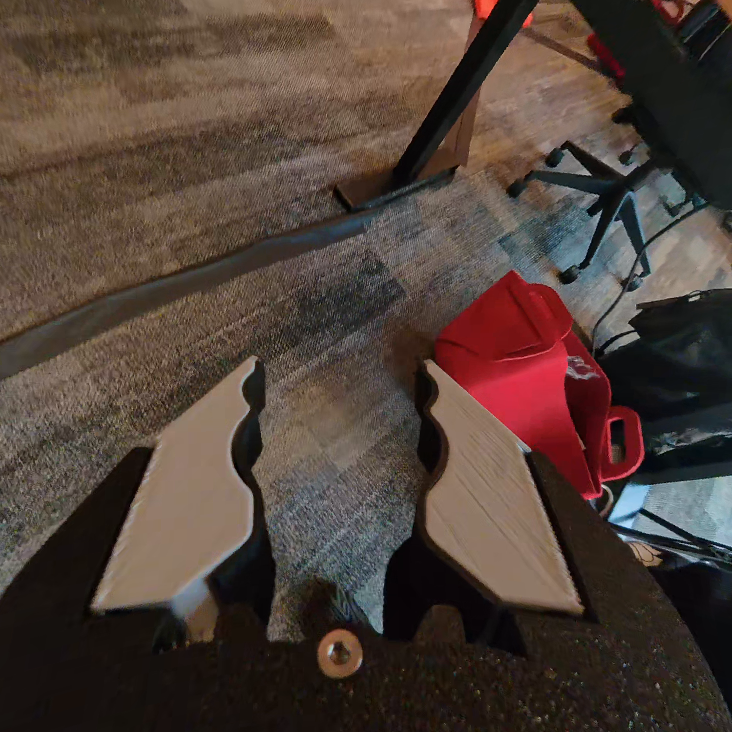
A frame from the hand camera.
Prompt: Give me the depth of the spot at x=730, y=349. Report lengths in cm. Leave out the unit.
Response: 116.0

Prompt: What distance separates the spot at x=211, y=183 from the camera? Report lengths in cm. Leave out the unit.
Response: 100.9

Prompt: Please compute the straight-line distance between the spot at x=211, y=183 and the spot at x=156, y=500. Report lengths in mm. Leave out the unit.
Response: 1099

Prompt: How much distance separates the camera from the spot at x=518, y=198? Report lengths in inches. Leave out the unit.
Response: 64.2

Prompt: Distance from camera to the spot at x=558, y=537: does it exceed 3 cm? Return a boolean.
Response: true

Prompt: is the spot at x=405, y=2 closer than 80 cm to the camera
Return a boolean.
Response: false

